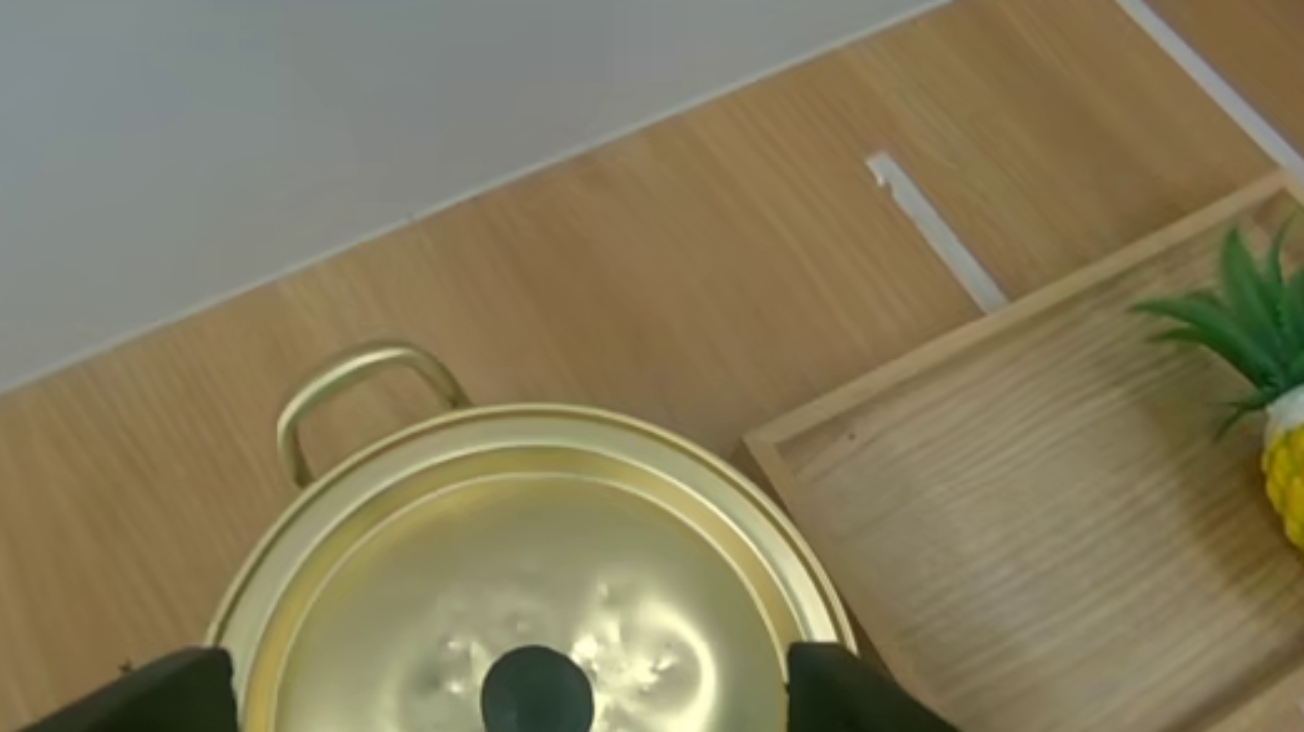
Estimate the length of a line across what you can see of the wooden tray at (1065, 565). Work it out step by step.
Physical size ~ 16.0 cm
Edge pixels: (1026, 301), (1240, 730)
Apparent size = sqrt((1240 - 1026)**2 + (730 - 301)**2) = 479 px
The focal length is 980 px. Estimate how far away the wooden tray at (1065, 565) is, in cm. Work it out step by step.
Distance = focal length * physical size / apparent size = 980 * 16.0 / 479 = 32.7 cm
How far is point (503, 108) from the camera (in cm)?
35.9
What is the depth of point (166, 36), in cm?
25.8
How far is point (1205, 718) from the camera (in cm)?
31.7
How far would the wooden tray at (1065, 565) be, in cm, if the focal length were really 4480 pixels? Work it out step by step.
Distance = focal length * physical size / apparent size = 4480 * 16.0 / 479 = 149.6 cm
